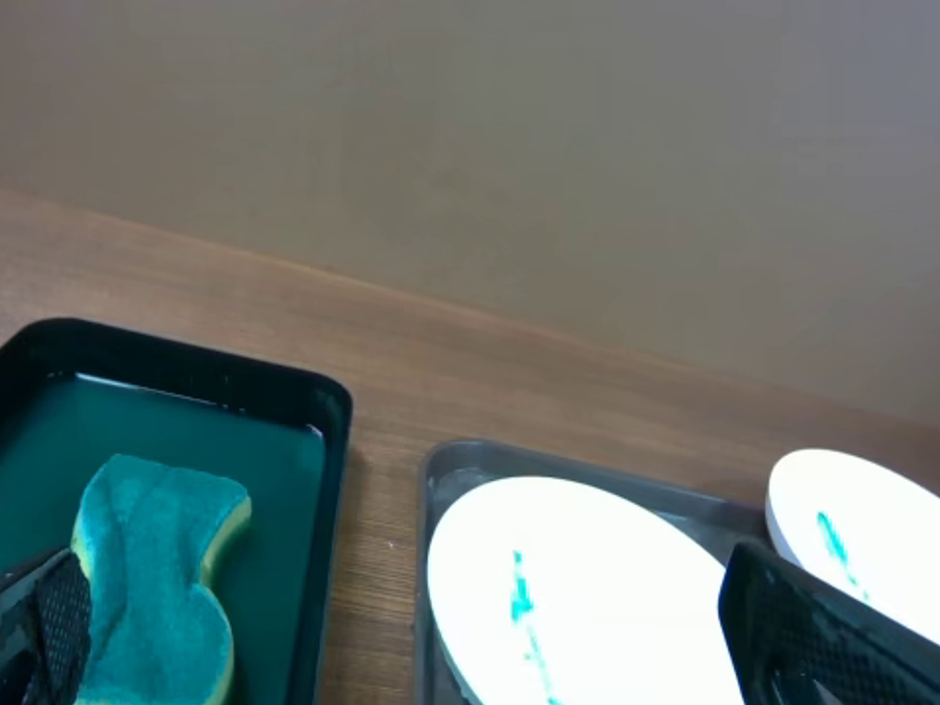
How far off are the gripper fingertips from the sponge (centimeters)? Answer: Approx. 20.8cm.
